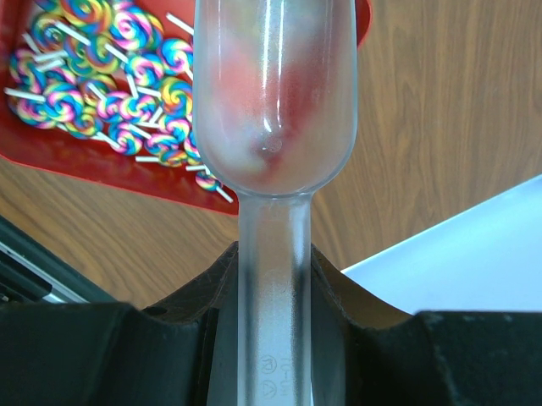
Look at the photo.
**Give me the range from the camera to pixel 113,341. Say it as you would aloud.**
three centimetres

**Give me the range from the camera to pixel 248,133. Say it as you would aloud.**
ten centimetres

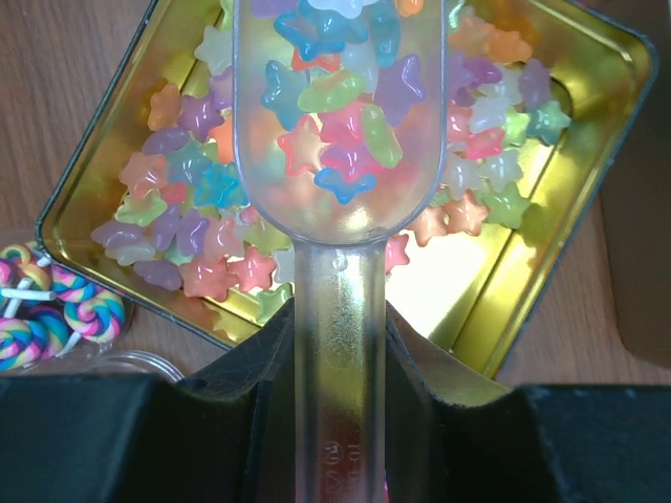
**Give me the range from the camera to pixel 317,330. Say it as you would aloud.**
eleven centimetres

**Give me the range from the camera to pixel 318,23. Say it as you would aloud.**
ten centimetres

